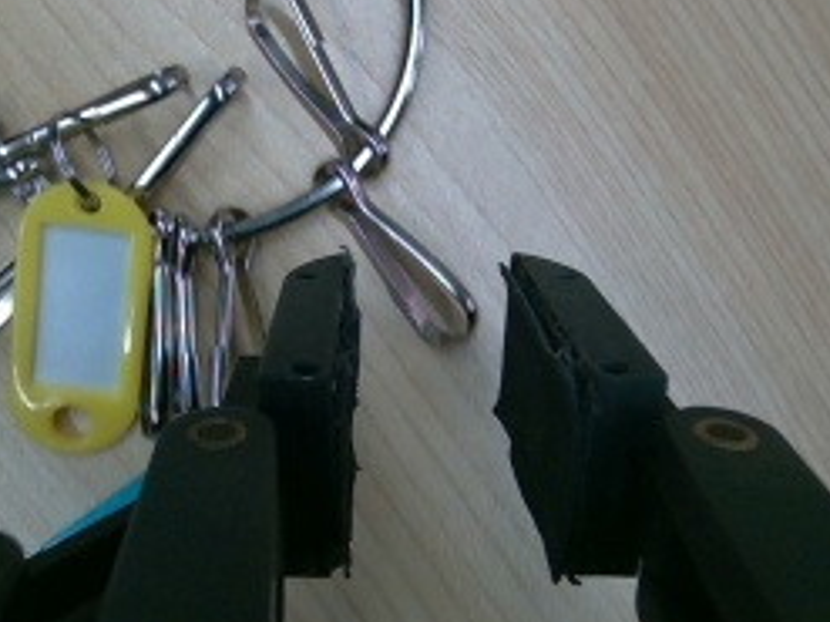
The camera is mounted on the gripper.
width of the yellow key tag near (85,233): 2 centimetres
range to the yellow key tag near (85,233): 12 centimetres
the yellow key tag near (85,233) maximum length: 5 centimetres
